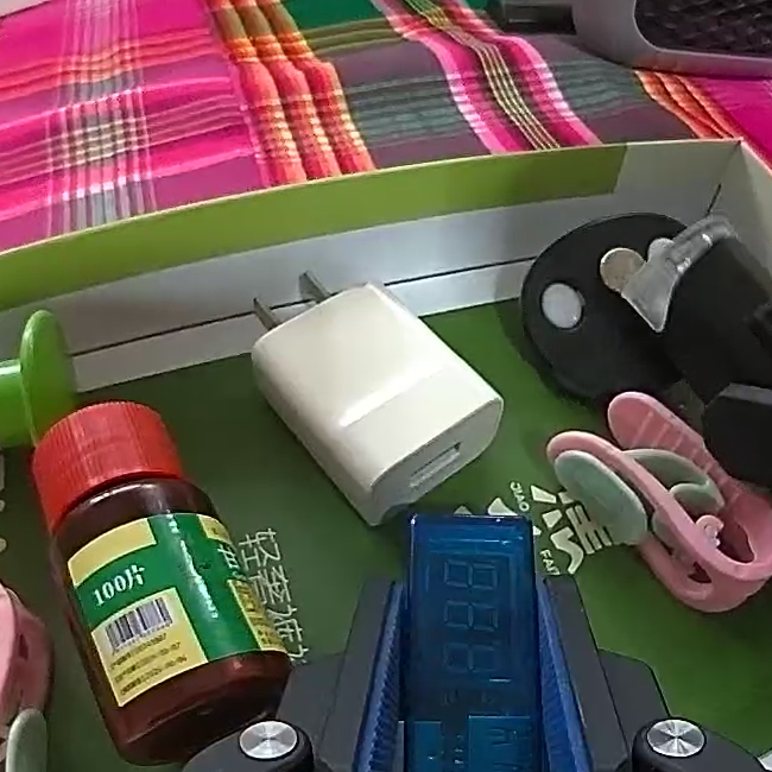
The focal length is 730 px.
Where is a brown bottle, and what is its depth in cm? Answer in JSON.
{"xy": [158, 589], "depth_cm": 9.6}
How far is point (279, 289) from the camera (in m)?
0.159
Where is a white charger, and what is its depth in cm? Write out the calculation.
Pixel: (378, 411)
Opposite edges: (309, 306), (447, 478)
Size in the image = √((447 - 309)² + (478 - 306)²) = 221 px
True size ≈ 4.3 cm
Distance = focal length × true size / size in the image = 730 × 4.3 / 221 = 14.2 cm
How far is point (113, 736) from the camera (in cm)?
9.1
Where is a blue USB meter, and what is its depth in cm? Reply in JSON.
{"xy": [473, 672], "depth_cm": 11.0}
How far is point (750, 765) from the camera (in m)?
0.071
